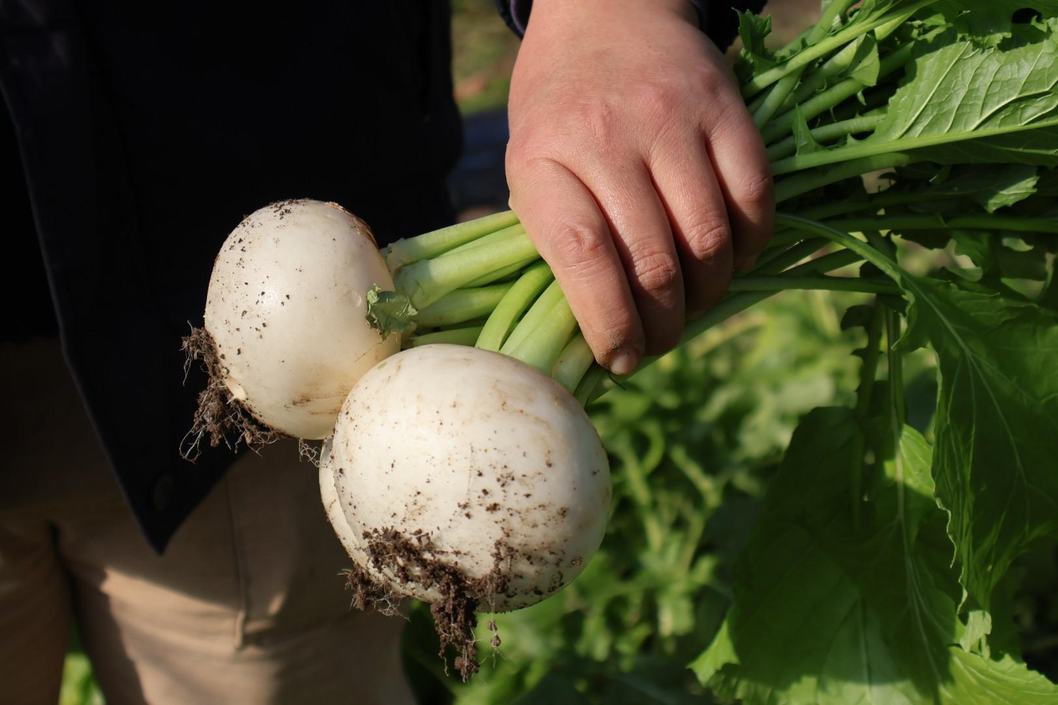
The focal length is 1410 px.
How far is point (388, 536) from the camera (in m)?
0.439
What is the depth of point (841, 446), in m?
0.558
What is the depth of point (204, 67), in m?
0.507
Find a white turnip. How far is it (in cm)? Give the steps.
Position in the image: (467, 478)
Edges: (341, 412), (597, 544)
Span in the image = sqrt((597 - 341)**2 + (544 - 412)**2) = 288 px
Physical span ~ 8.9 cm
Depth = focal length * physical span / span in the image = 1410 * 8.9 / 288 = 43.6 cm
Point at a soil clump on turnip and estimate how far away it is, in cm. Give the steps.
Position in the image: (435, 578)
Edges: (367, 551), (498, 640)
Span in the image = sqrt((498 - 367)**2 + (640 - 551)**2) = 158 px
Physical span ~ 4.9 cm
Depth = focal length * physical span / span in the image = 1410 * 4.9 / 158 = 43.7 cm
